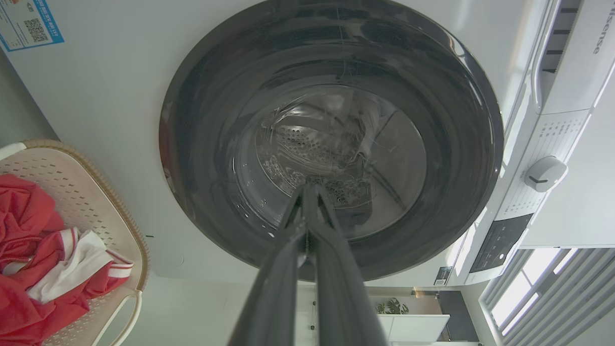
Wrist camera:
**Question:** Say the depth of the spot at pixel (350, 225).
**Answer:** It's roughly 471 mm from the lens.

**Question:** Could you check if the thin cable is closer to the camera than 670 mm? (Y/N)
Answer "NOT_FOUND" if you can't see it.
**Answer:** NOT_FOUND

